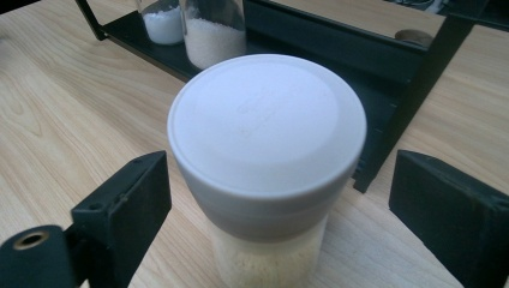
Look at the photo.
<question>I'm curious, is the white lid narrower than 2 centimetres?</question>
<answer>No.</answer>
<question>Which 3D move takes the white lid at (268, 118) to the shaker at (214, 27), stated as camera left/right, up/down and forward/back distances? I need it in centimetres. Count right and down and forward as positive.</question>
<answer>[-3.8, -9.3, 15.4]</answer>
